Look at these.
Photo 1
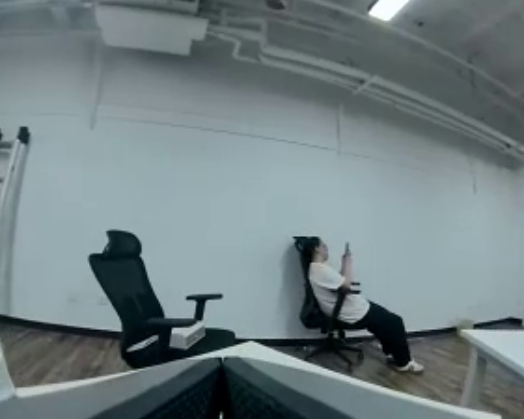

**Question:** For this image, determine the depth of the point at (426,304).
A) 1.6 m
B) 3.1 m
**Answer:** B) 3.1 m

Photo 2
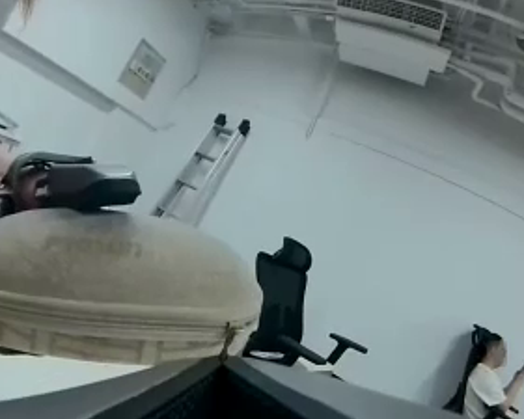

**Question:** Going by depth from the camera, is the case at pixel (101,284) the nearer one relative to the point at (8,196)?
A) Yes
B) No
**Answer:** A) Yes

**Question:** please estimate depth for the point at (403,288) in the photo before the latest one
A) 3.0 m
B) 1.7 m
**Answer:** A) 3.0 m

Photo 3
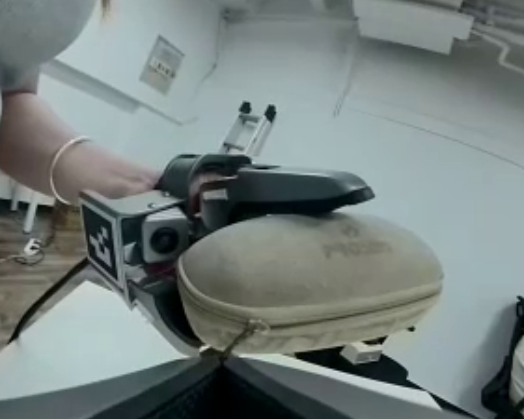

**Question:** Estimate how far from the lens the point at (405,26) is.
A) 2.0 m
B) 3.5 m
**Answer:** A) 2.0 m

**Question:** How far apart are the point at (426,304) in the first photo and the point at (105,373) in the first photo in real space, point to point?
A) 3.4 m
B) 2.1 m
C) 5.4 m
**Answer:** A) 3.4 m

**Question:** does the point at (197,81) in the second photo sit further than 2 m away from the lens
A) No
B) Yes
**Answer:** B) Yes

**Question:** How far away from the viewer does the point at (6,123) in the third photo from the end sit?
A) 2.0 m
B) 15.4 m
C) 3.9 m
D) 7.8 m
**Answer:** A) 2.0 m

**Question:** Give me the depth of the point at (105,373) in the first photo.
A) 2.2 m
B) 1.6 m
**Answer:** B) 1.6 m

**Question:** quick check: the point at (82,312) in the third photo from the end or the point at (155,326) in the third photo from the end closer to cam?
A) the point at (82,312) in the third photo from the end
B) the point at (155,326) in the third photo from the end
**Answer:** B) the point at (155,326) in the third photo from the end

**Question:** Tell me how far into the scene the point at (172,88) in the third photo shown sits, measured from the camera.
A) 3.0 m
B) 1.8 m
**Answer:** A) 3.0 m

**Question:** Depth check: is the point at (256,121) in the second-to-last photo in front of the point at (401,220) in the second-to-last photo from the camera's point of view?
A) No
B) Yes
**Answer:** A) No

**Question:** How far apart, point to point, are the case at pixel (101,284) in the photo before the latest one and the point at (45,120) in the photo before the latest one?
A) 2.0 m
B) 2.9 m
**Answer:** B) 2.9 m

